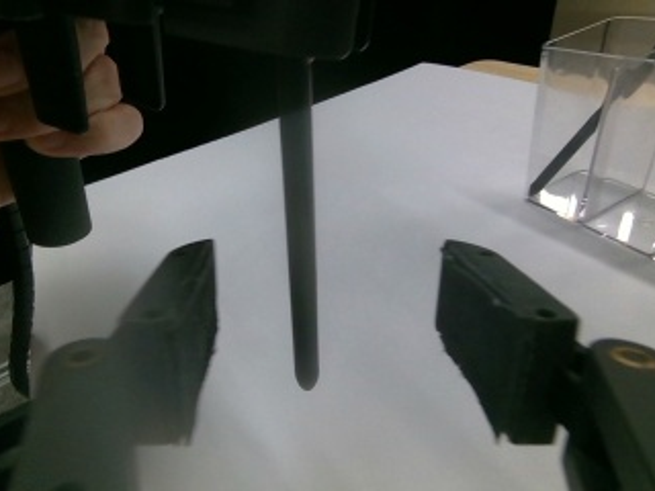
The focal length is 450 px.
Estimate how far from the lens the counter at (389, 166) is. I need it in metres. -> It's roughly 0.38 m from the lens.
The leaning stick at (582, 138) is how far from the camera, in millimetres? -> Its depth is about 252 mm.
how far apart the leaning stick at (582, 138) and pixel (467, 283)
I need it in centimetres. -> It's about 21 cm.
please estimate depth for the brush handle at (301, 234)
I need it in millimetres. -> Its depth is about 109 mm.
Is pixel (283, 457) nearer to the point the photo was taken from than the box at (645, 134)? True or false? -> True.
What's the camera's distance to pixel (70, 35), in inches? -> The camera is 4 in from pixel (70, 35).
